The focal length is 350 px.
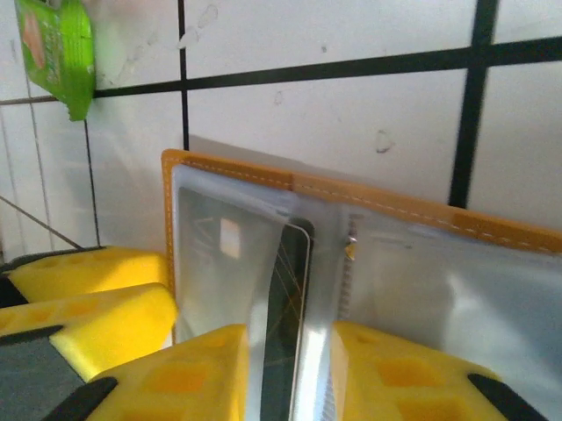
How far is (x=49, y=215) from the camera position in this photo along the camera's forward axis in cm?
27.6

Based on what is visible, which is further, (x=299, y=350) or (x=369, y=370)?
(x=299, y=350)

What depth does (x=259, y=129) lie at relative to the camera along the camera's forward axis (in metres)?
0.108

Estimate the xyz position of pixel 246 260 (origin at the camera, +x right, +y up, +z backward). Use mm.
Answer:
(-12, -16, -117)

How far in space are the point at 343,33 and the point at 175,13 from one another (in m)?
0.074

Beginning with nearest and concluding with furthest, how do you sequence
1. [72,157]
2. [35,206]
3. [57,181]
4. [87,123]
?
[87,123] < [72,157] < [57,181] < [35,206]

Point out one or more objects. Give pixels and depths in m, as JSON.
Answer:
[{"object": "holder", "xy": [386, 206], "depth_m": 0.082}, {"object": "dark credit card", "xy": [294, 289], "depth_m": 0.102}]

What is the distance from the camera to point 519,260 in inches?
2.61

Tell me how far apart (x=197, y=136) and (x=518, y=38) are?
0.100m

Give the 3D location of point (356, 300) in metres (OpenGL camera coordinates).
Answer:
(0.020, -0.023, -0.091)

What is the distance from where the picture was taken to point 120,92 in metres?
0.162

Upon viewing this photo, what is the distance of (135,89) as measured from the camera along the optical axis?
15.3cm

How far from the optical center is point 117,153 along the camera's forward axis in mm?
176

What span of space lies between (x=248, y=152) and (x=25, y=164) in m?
0.280

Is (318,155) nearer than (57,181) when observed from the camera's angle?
Yes

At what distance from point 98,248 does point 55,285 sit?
27 millimetres

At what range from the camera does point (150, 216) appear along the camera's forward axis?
0.163 m

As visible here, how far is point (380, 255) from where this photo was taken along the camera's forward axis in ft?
0.278
